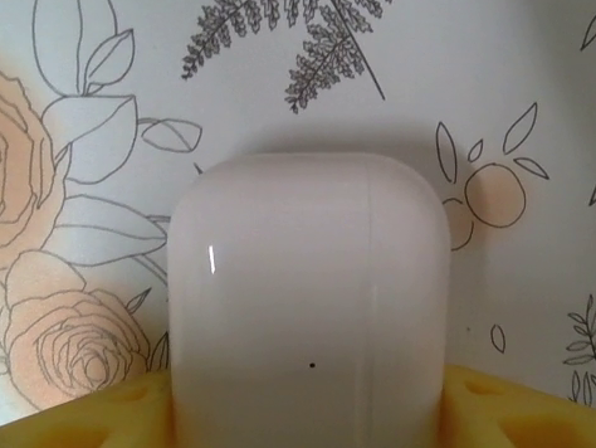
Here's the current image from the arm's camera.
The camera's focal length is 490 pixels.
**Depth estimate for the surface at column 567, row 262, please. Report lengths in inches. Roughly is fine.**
4 inches

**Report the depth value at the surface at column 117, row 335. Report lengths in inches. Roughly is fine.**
4 inches

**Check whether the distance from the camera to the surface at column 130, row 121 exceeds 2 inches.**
yes

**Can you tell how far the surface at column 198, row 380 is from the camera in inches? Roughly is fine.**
3 inches

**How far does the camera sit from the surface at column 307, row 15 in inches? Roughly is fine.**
3 inches

